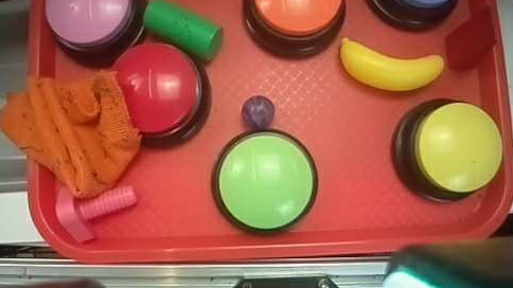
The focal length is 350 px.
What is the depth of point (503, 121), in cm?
29.1
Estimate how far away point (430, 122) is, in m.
0.274
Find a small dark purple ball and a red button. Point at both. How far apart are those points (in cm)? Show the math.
Small dark purple ball: pixel (259, 111), depth ~ 27.5 cm
Red button: pixel (158, 89), depth ~ 26.4 cm
Gap in the image plane ~ 7.8 cm
Depth gap = 27.5 - 26.4 = 1.1 cm
Total distance = sqrt(gap in the image plane**2 + depth gap**2) = sqrt(7.8**2 + 1.1**2) = 7.9 cm
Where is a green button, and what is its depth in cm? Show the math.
Position in the image: (264, 180)
Edge pixels: (213, 181), (317, 181)
Apparent size = 317 - 213 = 104 px
Real size ~ 8.1 cm
Distance = focal length * real size / apparent size = 350 * 8.1 / 104 = 27.3 cm
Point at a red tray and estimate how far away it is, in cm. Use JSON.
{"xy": [357, 226], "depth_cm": 29.6}
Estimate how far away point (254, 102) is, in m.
0.276
